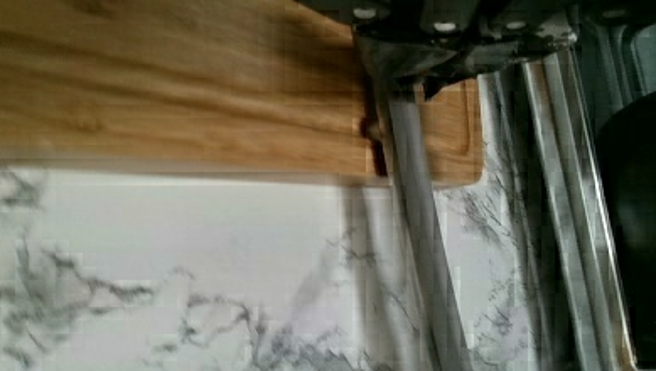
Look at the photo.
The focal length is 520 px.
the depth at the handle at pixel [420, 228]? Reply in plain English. The camera is separated from the handle at pixel [420, 228] by 186 millimeters.
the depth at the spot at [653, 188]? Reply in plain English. The camera is separated from the spot at [653, 188] by 317 millimeters.
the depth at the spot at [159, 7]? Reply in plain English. The camera is separated from the spot at [159, 7] by 136 millimeters.
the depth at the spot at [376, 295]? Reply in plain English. The camera is separated from the spot at [376, 295] by 218 millimeters.
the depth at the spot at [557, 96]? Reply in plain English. The camera is separated from the spot at [557, 96] by 334 millimeters.
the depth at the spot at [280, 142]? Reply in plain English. The camera is separated from the spot at [280, 142] by 162 millimeters.
